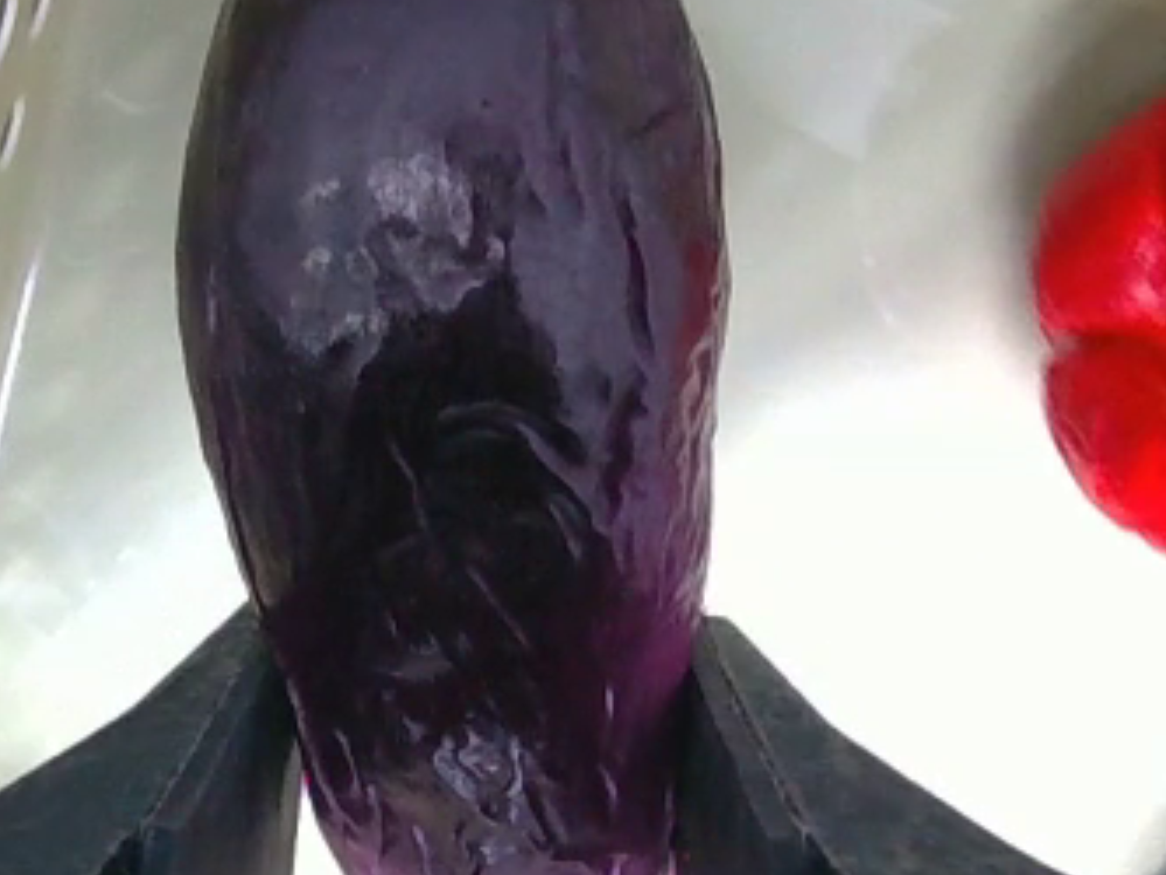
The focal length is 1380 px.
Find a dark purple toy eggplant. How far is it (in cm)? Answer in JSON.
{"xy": [449, 250], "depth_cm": 9.3}
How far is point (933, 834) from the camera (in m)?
0.085
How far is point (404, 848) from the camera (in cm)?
11.9
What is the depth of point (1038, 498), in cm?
20.3
